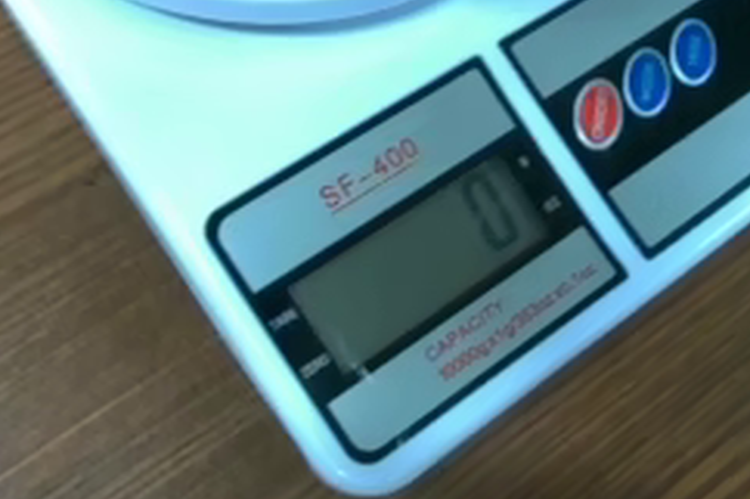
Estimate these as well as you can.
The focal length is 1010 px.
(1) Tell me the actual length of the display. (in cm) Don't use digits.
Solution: five centimetres
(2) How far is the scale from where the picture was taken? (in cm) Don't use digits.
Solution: twenty-one centimetres
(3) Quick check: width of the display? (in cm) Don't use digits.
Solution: two centimetres
